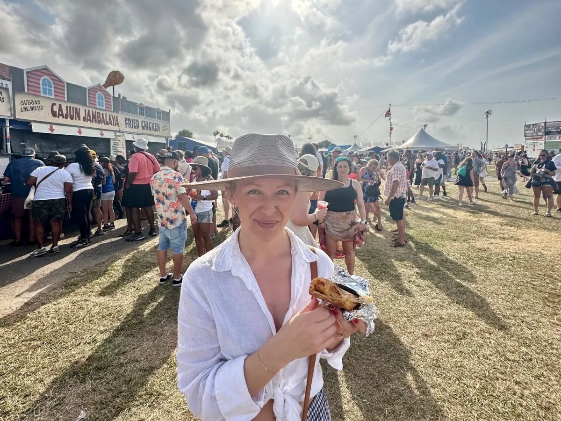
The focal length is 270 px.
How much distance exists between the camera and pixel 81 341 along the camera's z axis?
9.93ft

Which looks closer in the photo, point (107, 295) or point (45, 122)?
point (107, 295)

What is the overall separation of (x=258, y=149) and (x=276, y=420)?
43.0 inches

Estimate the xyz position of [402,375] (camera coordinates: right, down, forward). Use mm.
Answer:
(1151, 1561, 2598)

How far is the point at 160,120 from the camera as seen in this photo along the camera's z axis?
733 inches

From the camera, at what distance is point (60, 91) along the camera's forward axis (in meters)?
13.0

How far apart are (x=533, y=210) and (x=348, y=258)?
30.2ft

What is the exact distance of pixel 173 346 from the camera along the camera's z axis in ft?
9.78

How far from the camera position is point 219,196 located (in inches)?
487

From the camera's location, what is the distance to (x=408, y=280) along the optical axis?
4.58 metres

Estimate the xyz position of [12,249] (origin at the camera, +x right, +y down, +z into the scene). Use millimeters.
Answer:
(-5622, 809, 5766)

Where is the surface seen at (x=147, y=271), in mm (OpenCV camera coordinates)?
(-2334, 1062, 4824)

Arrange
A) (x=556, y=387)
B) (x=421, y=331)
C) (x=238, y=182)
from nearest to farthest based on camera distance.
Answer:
(x=238, y=182), (x=556, y=387), (x=421, y=331)

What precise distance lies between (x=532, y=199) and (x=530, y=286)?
31.9ft

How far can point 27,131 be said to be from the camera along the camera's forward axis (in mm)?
9773

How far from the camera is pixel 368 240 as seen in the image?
266 inches

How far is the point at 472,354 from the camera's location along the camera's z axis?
9.37 feet

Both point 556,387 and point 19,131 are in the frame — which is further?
point 19,131

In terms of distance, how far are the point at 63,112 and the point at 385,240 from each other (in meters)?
13.2

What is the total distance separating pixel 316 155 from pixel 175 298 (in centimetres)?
344

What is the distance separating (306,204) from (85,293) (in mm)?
3596

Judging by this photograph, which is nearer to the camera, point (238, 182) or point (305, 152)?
point (238, 182)

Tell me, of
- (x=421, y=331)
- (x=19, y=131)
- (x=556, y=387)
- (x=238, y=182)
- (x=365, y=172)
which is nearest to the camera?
(x=238, y=182)
